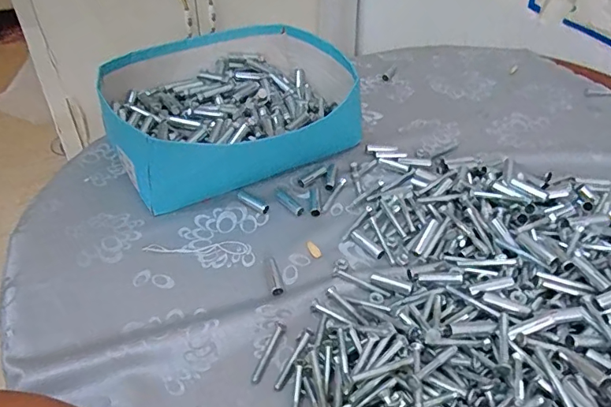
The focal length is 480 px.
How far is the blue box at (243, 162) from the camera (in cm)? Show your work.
Endpoints: (111, 146), (353, 63)
Actual span ≈ 32.3 cm
Span in the image = sqrt((353 - 111)^2 + (146 - 63)^2) = 256 px
Distance = focal length * actual span / span in the image = 480 * 32.3 / 256 = 60.6 cm
